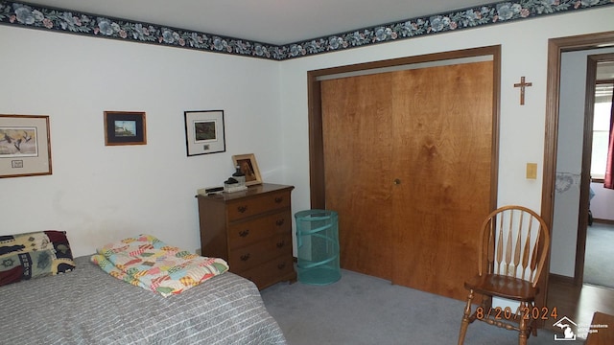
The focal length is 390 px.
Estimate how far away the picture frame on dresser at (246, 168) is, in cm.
383.8
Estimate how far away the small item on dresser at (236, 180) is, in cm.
352.5
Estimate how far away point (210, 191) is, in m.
3.447
